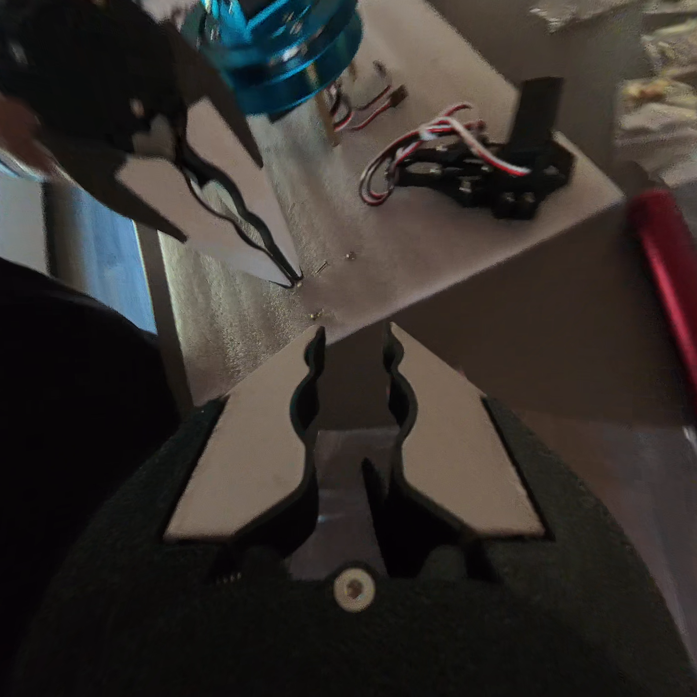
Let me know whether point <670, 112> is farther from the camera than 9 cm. yes
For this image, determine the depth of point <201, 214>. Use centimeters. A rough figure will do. 19 cm
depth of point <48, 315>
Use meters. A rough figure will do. 0.22 m
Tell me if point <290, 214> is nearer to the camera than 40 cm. yes
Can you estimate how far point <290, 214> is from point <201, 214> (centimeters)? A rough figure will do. 8 cm
